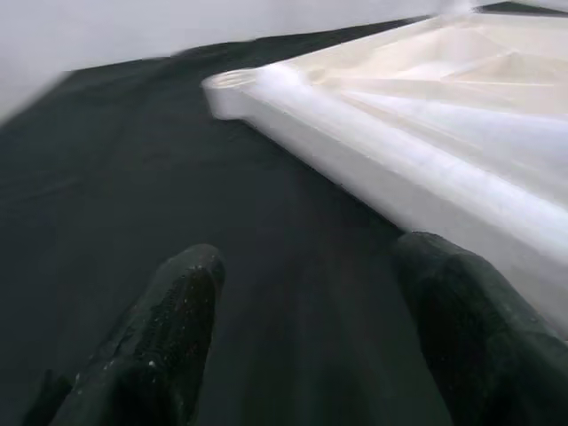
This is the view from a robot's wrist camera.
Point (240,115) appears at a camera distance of 0.360 meters.
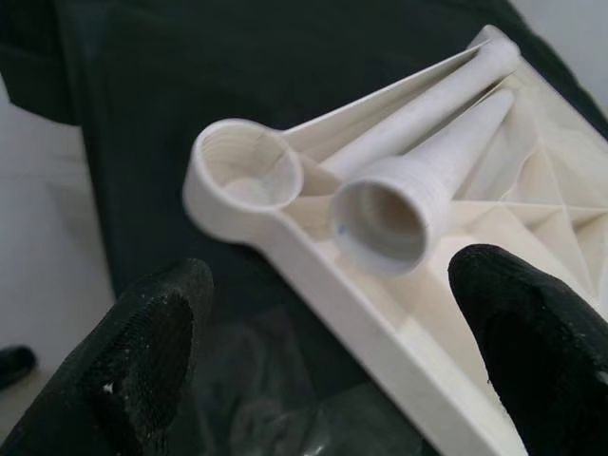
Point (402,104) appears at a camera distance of 0.273 meters.
